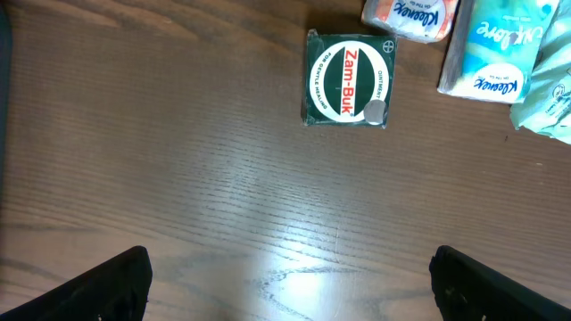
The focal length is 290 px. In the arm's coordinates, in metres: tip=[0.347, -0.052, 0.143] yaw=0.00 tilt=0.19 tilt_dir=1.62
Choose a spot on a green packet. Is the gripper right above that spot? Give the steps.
Green packet: at (350, 72)
Going straight down, the gripper lands at: (288, 154)
Error right in the image ≈ 0.041 m
Error up in the image ≈ 0.065 m
Image right, in the arm's axes = (cos(yaw), sin(yaw)) = (cos(0.00), sin(0.00)) = (1.000, 0.000)
Image up, in the arm's axes = (-sin(yaw), cos(yaw)) = (0.000, 1.000)
Move = error right * image right + error up * image up = 0.041 * (1.000, 0.000) + 0.065 * (0.000, 1.000) = (0.041, 0.065) m
Target = tip + move = (0.347, -0.052) + (0.041, 0.065) = (0.388, 0.013) m
Length of the move = sqrt(0.041^2 + 0.065^2) = 0.077 m
Lined up (within 0.02 m)? 0.077 >= 0.02, so no
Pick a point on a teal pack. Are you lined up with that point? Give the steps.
Teal pack: at (542, 115)
Going straight down, the gripper lands at: (288, 154)
Error right in the image ≈ 0.176 m
Error up in the image ≈ 0.039 m
Image right, in the arm's axes = (cos(yaw), sin(yaw)) = (cos(0.00), sin(0.00)) = (1.000, 0.000)
Image up, in the arm's axes = (-sin(yaw), cos(yaw)) = (0.000, 1.000)
Move = error right * image right + error up * image up = 0.176 * (1.000, 0.000) + 0.039 * (0.000, 1.000) = (0.176, 0.039) m
Target = tip + move = (0.347, -0.052) + (0.176, 0.039) = (0.523, -0.013) m
Length of the move = sqrt(0.176^2 + 0.039^2) = 0.180 m
Lined up (within 0.02 m)? 0.180 >= 0.02, so no
